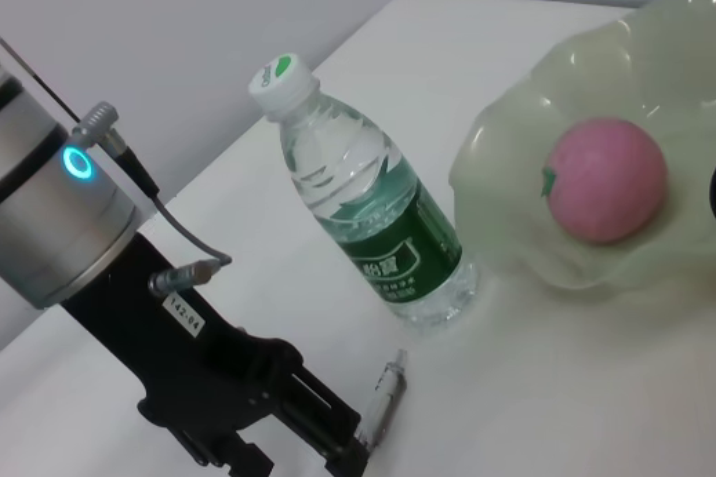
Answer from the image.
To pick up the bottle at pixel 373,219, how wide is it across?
5.8cm
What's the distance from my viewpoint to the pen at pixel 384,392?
46.5cm
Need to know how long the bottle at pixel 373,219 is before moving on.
17.9cm
